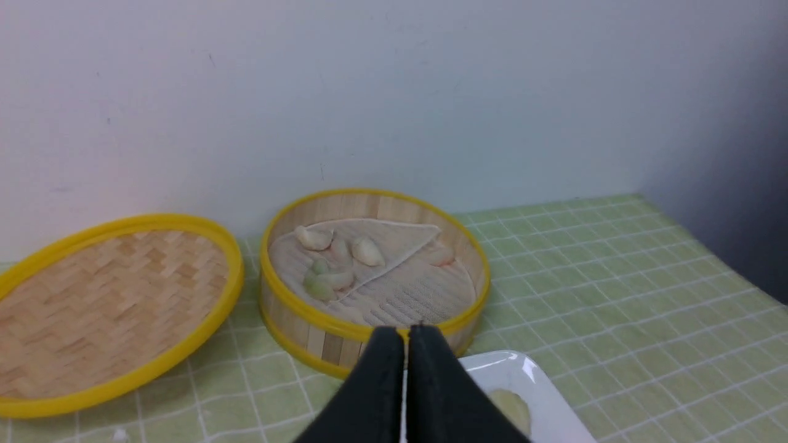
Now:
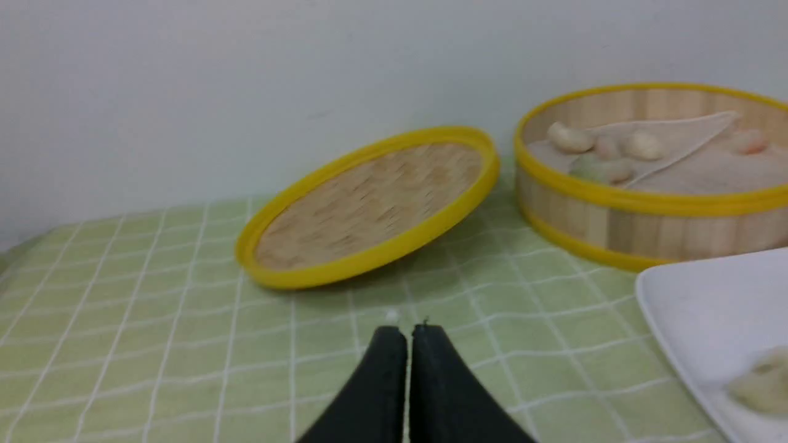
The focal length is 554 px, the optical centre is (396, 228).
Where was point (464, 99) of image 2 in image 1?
[219, 187]
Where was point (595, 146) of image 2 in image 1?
[330, 246]
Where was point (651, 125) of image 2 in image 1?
[379, 225]
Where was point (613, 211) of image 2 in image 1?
[328, 334]
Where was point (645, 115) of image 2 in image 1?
[376, 214]
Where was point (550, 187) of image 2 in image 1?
[282, 305]
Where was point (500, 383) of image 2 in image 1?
out of view
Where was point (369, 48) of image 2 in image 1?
[120, 136]
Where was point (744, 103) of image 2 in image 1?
[444, 223]
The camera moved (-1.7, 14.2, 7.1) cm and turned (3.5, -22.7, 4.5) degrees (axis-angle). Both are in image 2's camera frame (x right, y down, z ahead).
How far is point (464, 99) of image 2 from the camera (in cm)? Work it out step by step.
Same point in image 1: (219, 187)
Lens distortion: small
Without the rotation = (219, 187) rotated by (-3.5, 22.7, -4.5) degrees = (443, 227)
Shift in y = 227 − 99 = 128 px
Pixels from centre = 227 − 228 = -1 px
Depth = (focal length × move down − pixels from centre × move ahead) ÷ shift = (554 × 14.2 − (-1) × 7.1) ÷ 128 = (7866.8 − (-7.1)) ÷ 128 = 7873.9 ÷ 128 = 61.5 cm
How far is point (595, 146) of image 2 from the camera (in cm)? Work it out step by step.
Same point in image 1: (330, 246)
Lens distortion: small
Without the rotation = (330, 246) rotated by (-3.5, 22.7, -4.5) degrees = (557, 278)
Shift in y = 278 − 146 = 132 px
Pixels from centre = 278 − 228 = 50 px
Depth = (focal length × move down − pixels from centre × move ahead) ÷ shift = (554 × 14.2 − 50 × 7.1) ÷ 132 = (7866.8 − 355) ÷ 132 = 7511.8 ÷ 132 = 56.9 cm
